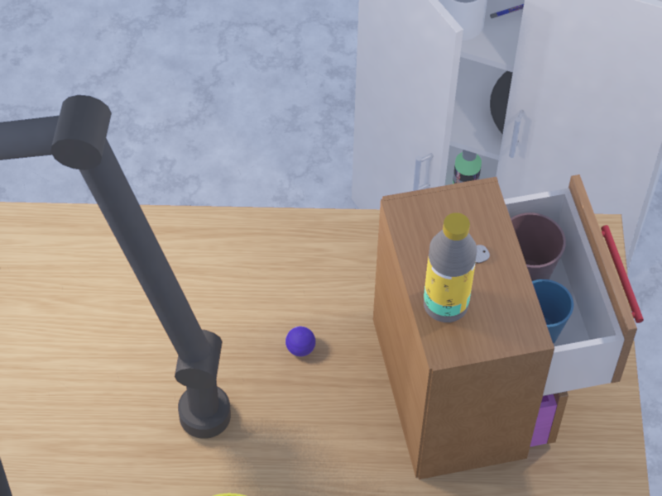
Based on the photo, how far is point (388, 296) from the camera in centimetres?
215.6

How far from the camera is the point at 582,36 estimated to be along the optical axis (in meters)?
2.815

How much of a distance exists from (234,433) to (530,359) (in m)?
0.469

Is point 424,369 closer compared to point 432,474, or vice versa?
point 424,369

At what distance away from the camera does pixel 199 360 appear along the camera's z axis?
207.7cm

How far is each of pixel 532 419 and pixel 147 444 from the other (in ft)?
1.720

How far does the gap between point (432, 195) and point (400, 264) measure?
114 millimetres

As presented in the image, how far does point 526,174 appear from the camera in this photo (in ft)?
10.444

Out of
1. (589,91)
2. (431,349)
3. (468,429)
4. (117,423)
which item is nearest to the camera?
(431,349)

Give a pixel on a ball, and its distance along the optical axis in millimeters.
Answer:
(300, 341), 2265 millimeters

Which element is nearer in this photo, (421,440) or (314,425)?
(421,440)

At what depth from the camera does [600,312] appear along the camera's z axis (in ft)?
6.781

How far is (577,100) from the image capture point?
9.688 feet

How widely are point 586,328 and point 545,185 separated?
1.072 m

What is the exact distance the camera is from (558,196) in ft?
7.008

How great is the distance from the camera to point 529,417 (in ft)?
6.912

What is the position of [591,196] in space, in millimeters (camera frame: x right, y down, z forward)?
(506, -101, 3163)

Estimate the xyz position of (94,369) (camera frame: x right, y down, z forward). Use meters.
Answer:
(-0.331, 0.171, 2.282)
